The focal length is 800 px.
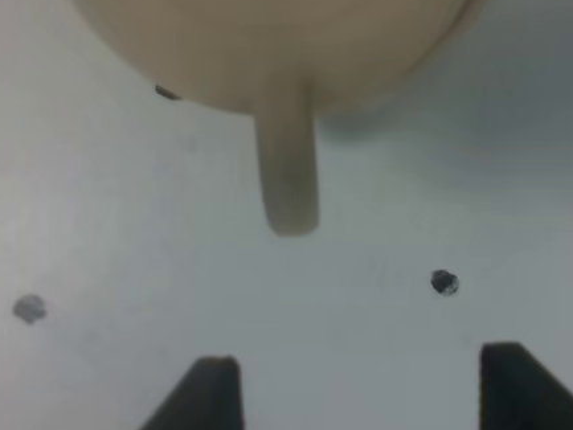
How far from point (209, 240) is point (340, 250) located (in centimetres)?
3.4

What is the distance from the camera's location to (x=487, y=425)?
11.2 centimetres

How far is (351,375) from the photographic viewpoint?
8.70 inches

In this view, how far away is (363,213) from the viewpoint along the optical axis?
20.9cm

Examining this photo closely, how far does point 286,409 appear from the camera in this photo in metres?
0.22

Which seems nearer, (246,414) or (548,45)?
(548,45)

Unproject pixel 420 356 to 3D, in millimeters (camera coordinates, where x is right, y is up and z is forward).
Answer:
(36, -38, 219)

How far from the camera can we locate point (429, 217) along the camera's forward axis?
209 mm

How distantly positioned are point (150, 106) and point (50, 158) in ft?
0.09

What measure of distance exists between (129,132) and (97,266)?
0.120ft

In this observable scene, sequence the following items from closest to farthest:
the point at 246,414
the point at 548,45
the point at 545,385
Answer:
the point at 545,385 → the point at 548,45 → the point at 246,414

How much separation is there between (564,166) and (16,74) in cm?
14.0

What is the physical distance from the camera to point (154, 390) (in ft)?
0.73

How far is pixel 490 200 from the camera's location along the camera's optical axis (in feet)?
0.68

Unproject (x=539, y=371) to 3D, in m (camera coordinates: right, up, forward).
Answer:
(0.033, -0.020, 0.104)

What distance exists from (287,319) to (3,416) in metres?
0.08

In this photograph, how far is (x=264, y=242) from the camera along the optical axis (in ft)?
0.69

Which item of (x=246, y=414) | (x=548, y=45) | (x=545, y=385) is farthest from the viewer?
(x=246, y=414)

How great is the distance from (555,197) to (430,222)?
33 mm

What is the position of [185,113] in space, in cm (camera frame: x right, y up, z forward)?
(-2.5, 2.6, 20.4)

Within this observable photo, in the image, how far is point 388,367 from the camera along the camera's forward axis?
22.0 centimetres

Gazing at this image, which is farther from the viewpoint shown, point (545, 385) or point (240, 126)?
point (240, 126)
